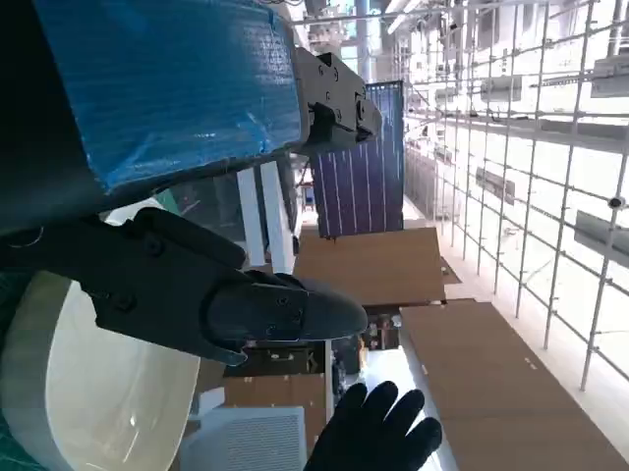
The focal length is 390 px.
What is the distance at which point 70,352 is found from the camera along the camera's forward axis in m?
0.30

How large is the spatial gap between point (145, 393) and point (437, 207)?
4.90 metres

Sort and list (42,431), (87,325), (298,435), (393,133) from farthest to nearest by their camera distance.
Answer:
(393,133), (298,435), (87,325), (42,431)

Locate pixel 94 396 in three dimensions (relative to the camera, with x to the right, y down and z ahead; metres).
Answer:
(-0.187, 0.137, 0.327)

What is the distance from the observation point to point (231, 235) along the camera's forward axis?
5.349 ft

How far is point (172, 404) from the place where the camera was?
40.2 centimetres

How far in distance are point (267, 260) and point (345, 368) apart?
1.93 metres

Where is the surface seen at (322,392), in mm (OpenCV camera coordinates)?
(67, 1057, 2634)

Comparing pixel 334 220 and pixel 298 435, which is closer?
pixel 298 435

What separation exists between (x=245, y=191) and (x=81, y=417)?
3.641ft

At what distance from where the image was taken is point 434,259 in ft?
12.34

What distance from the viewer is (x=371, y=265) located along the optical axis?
3.67m

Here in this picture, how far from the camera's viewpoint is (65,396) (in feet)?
0.95

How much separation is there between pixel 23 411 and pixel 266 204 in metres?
1.19

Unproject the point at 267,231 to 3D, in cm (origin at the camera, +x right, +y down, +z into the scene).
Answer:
(-16.6, -2.5, 141.9)

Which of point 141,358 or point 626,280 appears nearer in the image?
point 141,358

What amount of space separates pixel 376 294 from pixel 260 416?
8.534 feet

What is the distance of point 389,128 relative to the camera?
57.14 inches

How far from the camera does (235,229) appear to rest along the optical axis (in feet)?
5.33

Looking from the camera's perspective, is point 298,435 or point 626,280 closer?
point 298,435

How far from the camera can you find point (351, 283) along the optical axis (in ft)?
11.78

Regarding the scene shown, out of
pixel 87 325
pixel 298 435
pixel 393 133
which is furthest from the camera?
pixel 393 133

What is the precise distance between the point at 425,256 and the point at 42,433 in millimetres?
3752
